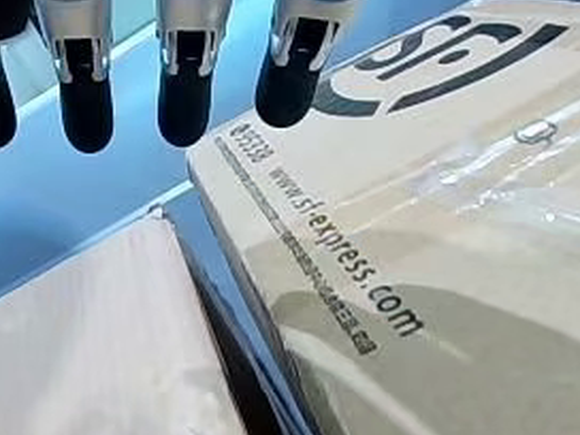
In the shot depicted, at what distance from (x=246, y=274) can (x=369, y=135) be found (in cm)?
8.1

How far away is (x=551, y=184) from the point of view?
0.651ft

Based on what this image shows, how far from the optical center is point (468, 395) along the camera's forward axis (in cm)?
14.8

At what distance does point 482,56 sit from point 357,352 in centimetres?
15.9

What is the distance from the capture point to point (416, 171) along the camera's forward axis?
0.232 metres

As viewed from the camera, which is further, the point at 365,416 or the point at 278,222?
the point at 278,222

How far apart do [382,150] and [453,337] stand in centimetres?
10.4

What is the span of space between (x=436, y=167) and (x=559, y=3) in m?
0.116

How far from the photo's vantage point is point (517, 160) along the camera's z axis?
21.4cm

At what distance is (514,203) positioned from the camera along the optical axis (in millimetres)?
196

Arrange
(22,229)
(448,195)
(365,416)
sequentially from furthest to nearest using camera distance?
(22,229) > (448,195) > (365,416)

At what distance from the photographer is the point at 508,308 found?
16.4 cm

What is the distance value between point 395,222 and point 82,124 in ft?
0.323

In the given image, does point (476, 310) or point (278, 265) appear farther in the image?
point (278, 265)

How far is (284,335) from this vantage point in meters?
0.184

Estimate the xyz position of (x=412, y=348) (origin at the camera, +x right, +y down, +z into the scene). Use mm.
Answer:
(28, 31, 164)

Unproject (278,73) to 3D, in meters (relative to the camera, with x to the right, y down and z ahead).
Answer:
(-0.003, -0.032, 0.157)

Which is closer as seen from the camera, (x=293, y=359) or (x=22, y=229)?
(x=293, y=359)

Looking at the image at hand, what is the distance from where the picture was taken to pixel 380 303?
18.1 cm

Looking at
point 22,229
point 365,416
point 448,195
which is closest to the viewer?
point 365,416

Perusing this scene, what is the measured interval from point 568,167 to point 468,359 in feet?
0.237

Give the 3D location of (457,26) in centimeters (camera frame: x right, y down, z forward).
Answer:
(7.1, -8.4, 32.5)

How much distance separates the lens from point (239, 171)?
0.286m
